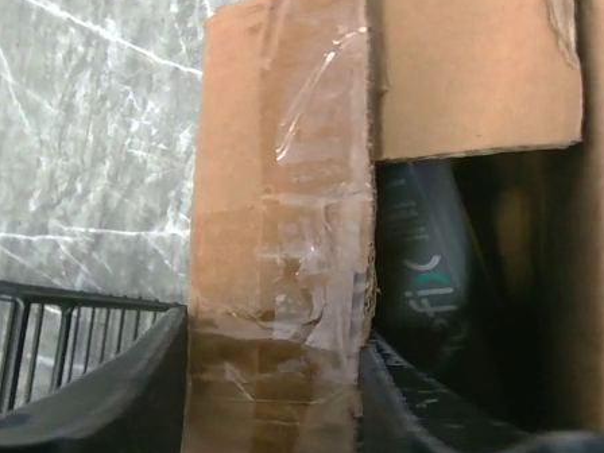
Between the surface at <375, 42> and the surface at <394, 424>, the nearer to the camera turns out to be the surface at <394, 424>.
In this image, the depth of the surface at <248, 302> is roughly 5 in.
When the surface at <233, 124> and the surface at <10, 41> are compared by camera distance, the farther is the surface at <10, 41>.
